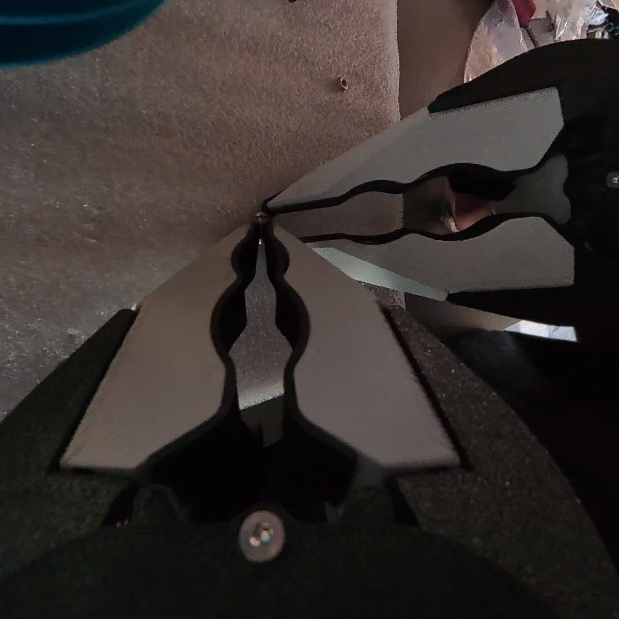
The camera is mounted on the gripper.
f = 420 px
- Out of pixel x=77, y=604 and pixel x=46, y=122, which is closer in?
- Going with pixel x=77, y=604.
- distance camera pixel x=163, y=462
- 0.065 m.
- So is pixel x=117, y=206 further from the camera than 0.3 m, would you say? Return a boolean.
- False
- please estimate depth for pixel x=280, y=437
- That's 0.175 m.
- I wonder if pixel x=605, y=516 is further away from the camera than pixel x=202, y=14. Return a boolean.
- True
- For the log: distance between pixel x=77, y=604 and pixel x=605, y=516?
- roughly 0.232 m
